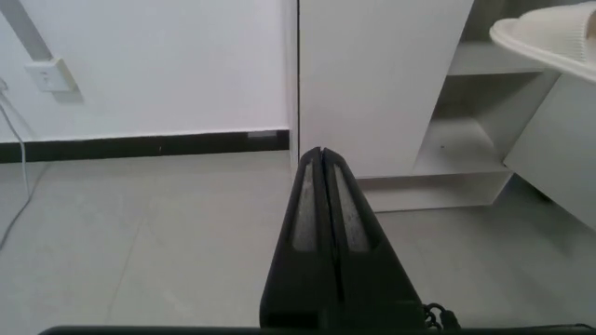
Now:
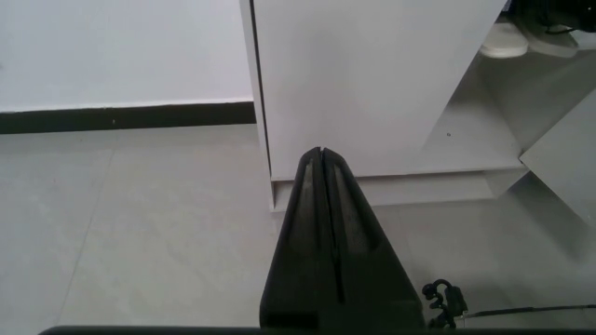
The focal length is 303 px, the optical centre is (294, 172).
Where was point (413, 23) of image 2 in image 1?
[404, 48]
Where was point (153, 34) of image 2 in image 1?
[204, 75]
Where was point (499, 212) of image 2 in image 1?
[494, 215]
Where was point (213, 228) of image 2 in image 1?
[247, 231]
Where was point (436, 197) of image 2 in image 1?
[437, 203]
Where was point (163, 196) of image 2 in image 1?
[202, 207]
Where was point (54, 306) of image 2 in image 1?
[110, 295]
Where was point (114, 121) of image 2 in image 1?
[160, 148]
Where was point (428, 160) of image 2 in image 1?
[427, 165]
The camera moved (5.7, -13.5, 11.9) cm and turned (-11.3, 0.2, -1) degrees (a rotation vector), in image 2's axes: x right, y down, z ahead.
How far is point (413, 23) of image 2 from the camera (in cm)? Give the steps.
Match in image 1: (404, 48)
Lens distortion: small
With the camera's turn undone = (404, 48) rotated by (11.3, -0.2, 1) degrees = (418, -26)
Disparity in y = -26 - 23 = -49 px
Pixels from centre = -26 - 172 = -198 px
Depth = (focal length * move down - pixels from centre * move ahead) / disparity = (303 * (-13.5) - (-198) * 11.9) / (-49) = (-4090.5 - (-2356.2)) / (-49) = -1734.3 / (-49) = 35.4 cm
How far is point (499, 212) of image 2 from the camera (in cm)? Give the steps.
Match in image 1: (494, 215)
Lens distortion: small
With the camera's turn undone = (494, 215) rotated by (11.3, -0.2, 1) degrees = (490, 158)
Disparity in y = 158 - 212 = -54 px
Pixels from centre = 158 - 172 = -14 px
Depth = (focal length * move down - pixels from centre * move ahead) / disparity = (303 * (-13.5) - (-14) * 11.9) / (-54) = (-4090.5 - (-166.6)) / (-54) = -3923.9 / (-54) = 72.7 cm
